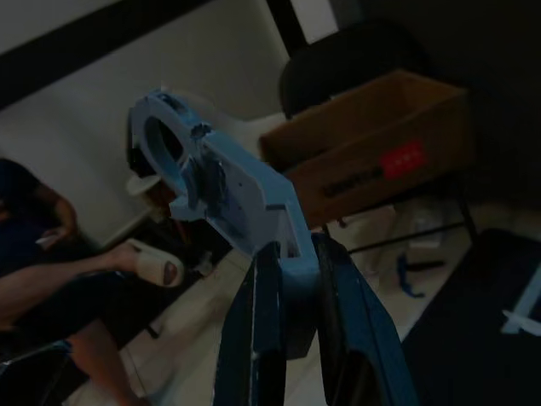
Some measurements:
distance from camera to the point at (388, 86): 98.6cm
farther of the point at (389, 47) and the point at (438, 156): the point at (389, 47)
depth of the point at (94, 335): 106.1cm
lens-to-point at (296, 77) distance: 107.4cm
